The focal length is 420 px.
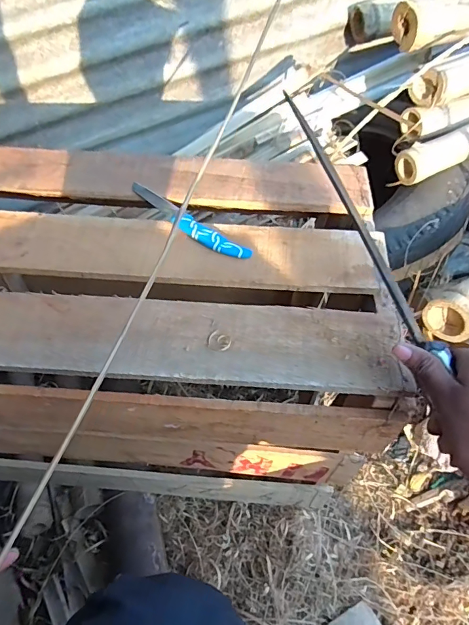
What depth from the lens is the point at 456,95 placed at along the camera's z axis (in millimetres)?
817

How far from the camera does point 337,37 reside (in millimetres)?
1035

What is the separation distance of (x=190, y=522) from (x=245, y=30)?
0.974 m

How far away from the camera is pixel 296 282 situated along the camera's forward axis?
1.460ft

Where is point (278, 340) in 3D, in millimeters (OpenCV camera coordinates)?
(40, 28, 392)

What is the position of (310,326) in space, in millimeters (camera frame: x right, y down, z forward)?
(72, 15, 404)

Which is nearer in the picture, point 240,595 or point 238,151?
point 240,595

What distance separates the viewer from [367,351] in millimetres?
388

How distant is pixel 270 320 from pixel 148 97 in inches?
29.99

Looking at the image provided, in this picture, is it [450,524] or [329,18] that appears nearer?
[450,524]

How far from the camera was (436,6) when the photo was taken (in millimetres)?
808

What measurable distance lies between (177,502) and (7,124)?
31.73 inches

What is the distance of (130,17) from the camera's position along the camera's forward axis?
0.855 m

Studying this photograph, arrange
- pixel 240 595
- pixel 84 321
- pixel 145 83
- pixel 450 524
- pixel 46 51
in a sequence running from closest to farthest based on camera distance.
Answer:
pixel 84 321, pixel 240 595, pixel 450 524, pixel 46 51, pixel 145 83

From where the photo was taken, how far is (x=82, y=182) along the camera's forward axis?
0.526 metres

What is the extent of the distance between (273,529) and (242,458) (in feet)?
0.600

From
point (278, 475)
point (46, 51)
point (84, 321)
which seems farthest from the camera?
point (46, 51)

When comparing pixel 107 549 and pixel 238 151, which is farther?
pixel 238 151

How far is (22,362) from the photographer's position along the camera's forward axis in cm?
36.6

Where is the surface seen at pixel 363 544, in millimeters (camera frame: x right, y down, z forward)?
(200, 362, 636)

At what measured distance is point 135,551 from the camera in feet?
1.885

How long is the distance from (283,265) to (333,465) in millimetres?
237

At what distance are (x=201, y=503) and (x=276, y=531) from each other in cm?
12.5
